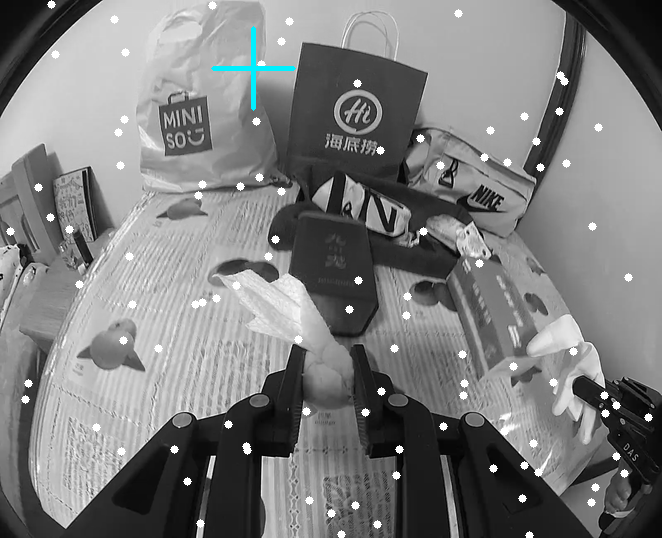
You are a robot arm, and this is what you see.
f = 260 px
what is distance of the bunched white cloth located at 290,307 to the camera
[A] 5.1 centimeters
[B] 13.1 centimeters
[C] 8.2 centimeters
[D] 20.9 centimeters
B
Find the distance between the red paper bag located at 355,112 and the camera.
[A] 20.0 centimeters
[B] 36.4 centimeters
B
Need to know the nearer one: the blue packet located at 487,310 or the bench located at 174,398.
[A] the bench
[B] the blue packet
A
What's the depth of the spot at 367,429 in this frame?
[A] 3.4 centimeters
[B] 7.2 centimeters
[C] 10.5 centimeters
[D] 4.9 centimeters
B
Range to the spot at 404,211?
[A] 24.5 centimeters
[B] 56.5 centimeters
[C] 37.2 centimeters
C
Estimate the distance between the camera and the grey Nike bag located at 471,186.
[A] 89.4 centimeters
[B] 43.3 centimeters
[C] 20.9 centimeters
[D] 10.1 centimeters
B
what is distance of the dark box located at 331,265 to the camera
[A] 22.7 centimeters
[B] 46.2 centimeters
A
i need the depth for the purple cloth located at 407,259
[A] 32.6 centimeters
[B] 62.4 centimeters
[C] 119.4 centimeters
A
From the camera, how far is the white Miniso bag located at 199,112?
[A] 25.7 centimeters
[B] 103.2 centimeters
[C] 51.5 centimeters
A
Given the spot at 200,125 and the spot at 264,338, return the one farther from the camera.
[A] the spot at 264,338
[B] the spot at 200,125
B
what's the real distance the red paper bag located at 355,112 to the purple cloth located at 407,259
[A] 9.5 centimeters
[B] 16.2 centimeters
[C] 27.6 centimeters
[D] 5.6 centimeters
C
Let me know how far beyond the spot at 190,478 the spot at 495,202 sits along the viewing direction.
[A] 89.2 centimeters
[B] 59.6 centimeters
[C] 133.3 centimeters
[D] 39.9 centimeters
D
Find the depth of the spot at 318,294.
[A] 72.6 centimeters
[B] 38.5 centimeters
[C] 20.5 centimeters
C
